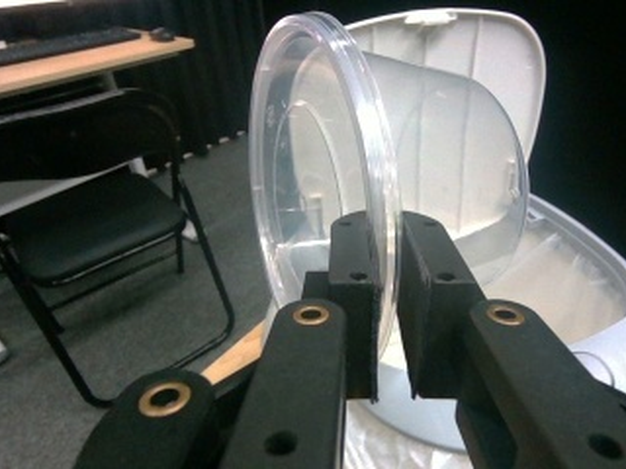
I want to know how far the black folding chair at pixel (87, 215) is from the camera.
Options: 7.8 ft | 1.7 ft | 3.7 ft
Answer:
3.7 ft
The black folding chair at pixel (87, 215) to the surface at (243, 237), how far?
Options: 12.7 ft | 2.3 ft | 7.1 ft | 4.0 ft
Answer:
2.3 ft
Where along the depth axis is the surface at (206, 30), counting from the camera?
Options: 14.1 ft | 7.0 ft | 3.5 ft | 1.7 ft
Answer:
7.0 ft
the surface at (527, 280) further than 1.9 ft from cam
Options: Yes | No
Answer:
No
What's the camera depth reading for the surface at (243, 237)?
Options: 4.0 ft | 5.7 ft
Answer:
5.7 ft
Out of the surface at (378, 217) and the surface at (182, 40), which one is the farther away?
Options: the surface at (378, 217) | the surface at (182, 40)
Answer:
the surface at (182, 40)
